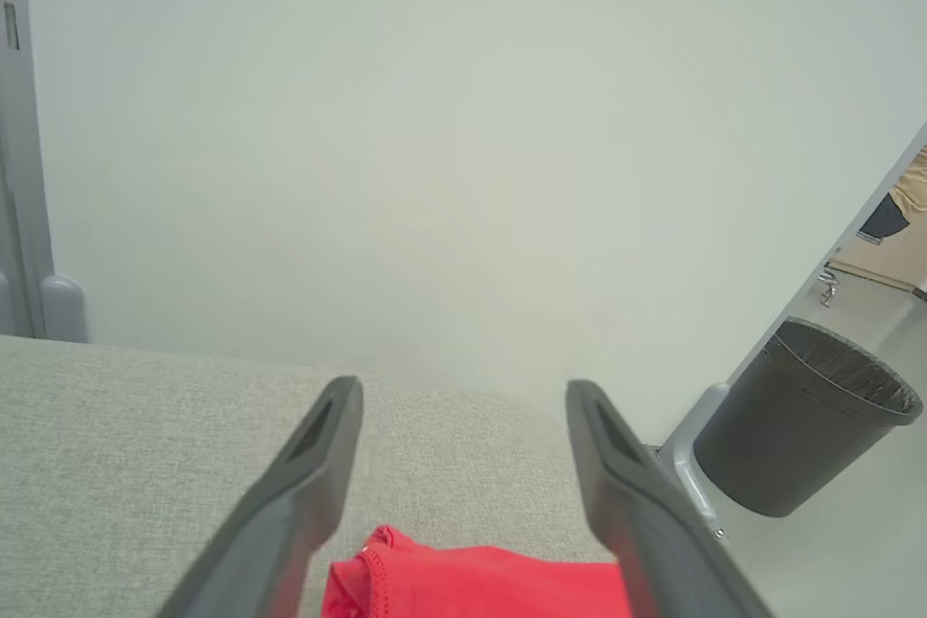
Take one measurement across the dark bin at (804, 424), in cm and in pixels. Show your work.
Physical size: about 38.7 cm
Endpoints: (740, 503), (865, 352)
Apparent size = sqrt((865 - 740)^2 + (503 - 352)^2) = 196 px
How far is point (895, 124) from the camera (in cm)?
61.5
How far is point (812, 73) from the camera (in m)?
0.560
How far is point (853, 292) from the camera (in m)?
2.671
